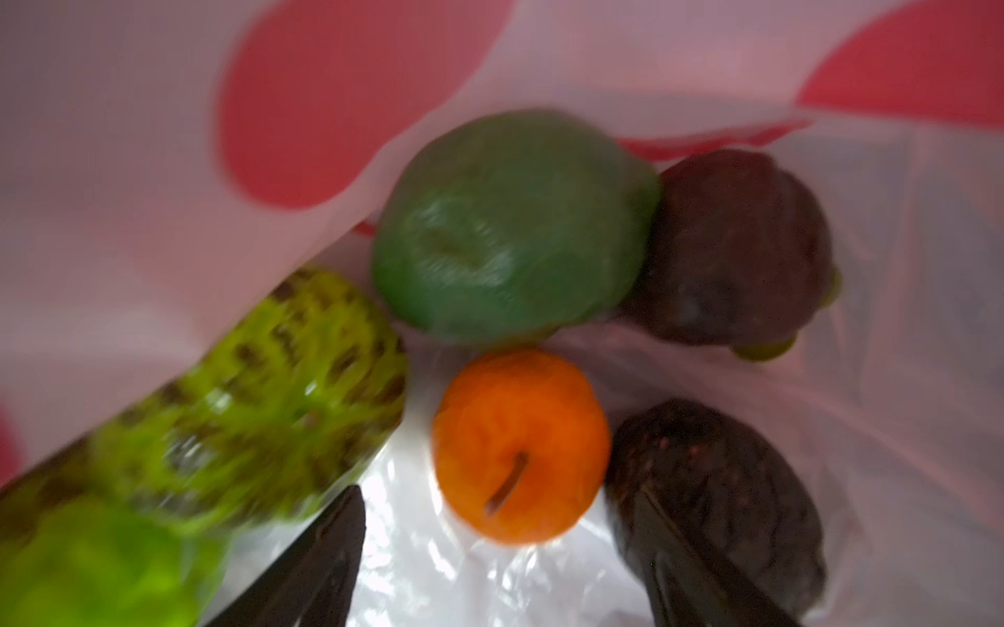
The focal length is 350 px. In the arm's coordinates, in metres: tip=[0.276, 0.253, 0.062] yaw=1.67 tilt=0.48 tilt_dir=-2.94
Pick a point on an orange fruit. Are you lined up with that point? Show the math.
Orange fruit: pixel (521, 432)
Spot straight below the gripper: (494, 486)
Offset right in the image ≈ 0.008 m
Offset up in the image ≈ 0.014 m
Image right, in the arm's axes = (cos(yaw), sin(yaw)) = (cos(1.67), sin(1.67)) = (-0.099, 0.995)
Image up, in the arm's axes = (-sin(yaw), cos(yaw)) = (-0.995, -0.099)
Move = offset right · image right + offset up · image up = 0.008 · (-0.099, 0.995) + 0.014 · (-0.995, -0.099) = (-0.015, 0.007) m
Goal = tip + move = (0.276, 0.253) + (-0.015, 0.007) = (0.261, 0.260) m
Distance to move = √((-0.015)² + 0.007²) = 0.017 m
Lined up (within 0.02 m)? 0.017 < 0.02, so yes
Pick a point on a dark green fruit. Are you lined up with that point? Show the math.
Dark green fruit: pixel (514, 229)
Spot straight below the gripper: (494, 486)
Offset right in the image ≈ 0.006 m
Offset up in the image ≈ 0.068 m
Image right, in the arm's axes = (cos(yaw), sin(yaw)) = (cos(1.67), sin(1.67)) = (-0.099, 0.995)
Image up, in the arm's axes = (-sin(yaw), cos(yaw)) = (-0.995, -0.099)
Move = offset right · image right + offset up · image up = 0.006 · (-0.099, 0.995) + 0.068 · (-0.995, -0.099) = (-0.068, -0.001) m
Goal = tip + move = (0.276, 0.253) + (-0.068, -0.001) = (0.208, 0.252) m
Distance to move = √((-0.068)² + (-0.001)²) = 0.068 m
Lined up (within 0.02 m)? 0.068 ≥ 0.02, so no
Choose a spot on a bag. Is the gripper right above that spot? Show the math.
Bag: pixel (210, 134)
Spot straight below the gripper: (494, 486)
Offset right in the image ≈ -0.119 m
Offset up in the image ≈ 0.118 m
Image right, in the arm's axes = (cos(yaw), sin(yaw)) = (cos(1.67), sin(1.67)) = (-0.099, 0.995)
Image up, in the arm's axes = (-sin(yaw), cos(yaw)) = (-0.995, -0.099)
Move = offset right · image right + offset up · image up = -0.119 · (-0.099, 0.995) + 0.118 · (-0.995, -0.099) = (-0.106, -0.130) m
Goal = tip + move = (0.276, 0.253) + (-0.106, -0.130) = (0.170, 0.123) m
Distance to move = √((-0.106)² + (-0.130)²) = 0.168 m
Lined up (within 0.02 m)? 0.168 ≥ 0.02, so no
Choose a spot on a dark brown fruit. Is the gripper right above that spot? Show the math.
Dark brown fruit: pixel (733, 281)
Spot straight below the gripper: (494, 486)
Offset right in the image ≈ 0.066 m
Offset up in the image ≈ 0.057 m
Image right, in the arm's axes = (cos(yaw), sin(yaw)) = (cos(1.67), sin(1.67)) = (-0.099, 0.995)
Image up, in the arm's axes = (-sin(yaw), cos(yaw)) = (-0.995, -0.099)
Move = offset right · image right + offset up · image up = 0.066 · (-0.099, 0.995) + 0.057 · (-0.995, -0.099) = (-0.063, 0.060) m
Goal = tip + move = (0.276, 0.253) + (-0.063, 0.060) = (0.213, 0.313) m
Distance to move = √((-0.063)² + 0.060²) = 0.087 m
Lined up (within 0.02 m)? 0.087 ≥ 0.02, so no
